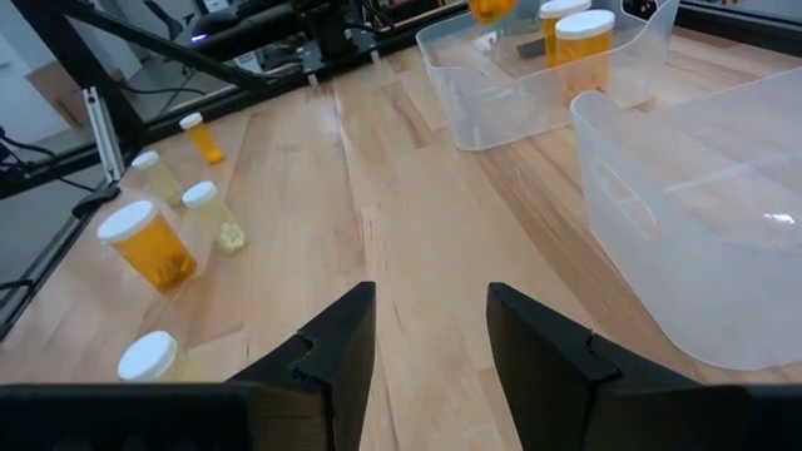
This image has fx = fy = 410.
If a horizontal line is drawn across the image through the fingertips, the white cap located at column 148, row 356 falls below it.
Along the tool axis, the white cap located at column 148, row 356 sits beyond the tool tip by 6 centimeters.
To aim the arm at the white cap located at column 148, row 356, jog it 13 centimeters left and 7 centimeters down.
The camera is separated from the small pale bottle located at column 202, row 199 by 32 centimeters.
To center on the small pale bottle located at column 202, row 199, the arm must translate left.
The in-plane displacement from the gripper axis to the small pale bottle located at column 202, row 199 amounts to 17 centimeters left and 4 centimeters down.
